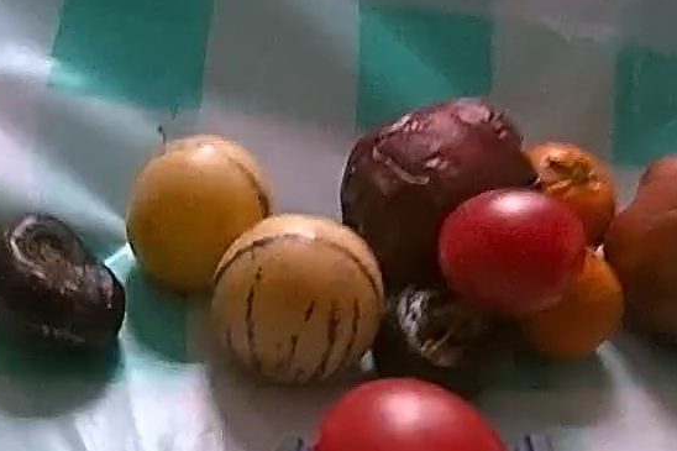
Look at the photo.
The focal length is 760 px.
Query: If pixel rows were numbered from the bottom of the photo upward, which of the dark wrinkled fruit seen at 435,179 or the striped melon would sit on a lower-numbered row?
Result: the striped melon
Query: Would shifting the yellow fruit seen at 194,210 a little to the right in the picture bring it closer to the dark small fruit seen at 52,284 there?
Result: no
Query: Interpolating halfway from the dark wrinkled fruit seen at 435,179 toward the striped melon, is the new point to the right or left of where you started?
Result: left
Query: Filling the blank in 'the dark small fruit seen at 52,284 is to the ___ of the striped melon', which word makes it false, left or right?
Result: right
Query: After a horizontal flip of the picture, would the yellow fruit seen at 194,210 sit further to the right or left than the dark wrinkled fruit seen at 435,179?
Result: right
